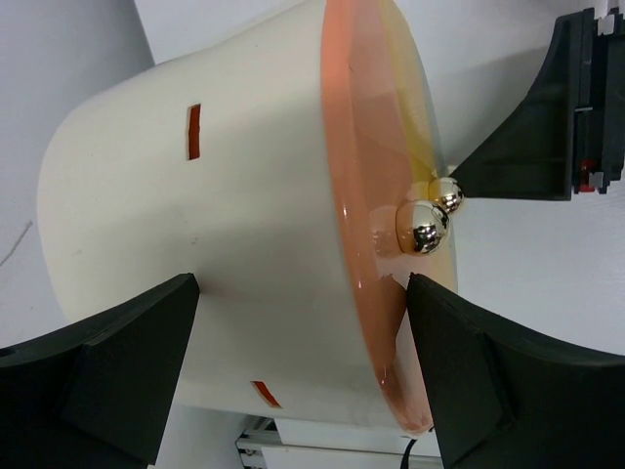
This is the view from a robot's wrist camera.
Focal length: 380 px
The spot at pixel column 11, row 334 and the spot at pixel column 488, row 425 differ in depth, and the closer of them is the spot at pixel column 488, row 425.
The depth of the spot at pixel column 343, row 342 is 12.8 centimeters.
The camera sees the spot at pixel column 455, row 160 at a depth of 33.1 centimeters.
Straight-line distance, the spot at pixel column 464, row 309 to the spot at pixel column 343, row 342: 4.3 centimeters.
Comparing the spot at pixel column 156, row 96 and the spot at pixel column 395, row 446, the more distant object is the spot at pixel column 395, row 446.
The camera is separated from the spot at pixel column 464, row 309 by 10.2 centimeters.
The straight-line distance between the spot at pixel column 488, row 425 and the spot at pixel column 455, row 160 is 28.5 centimeters.
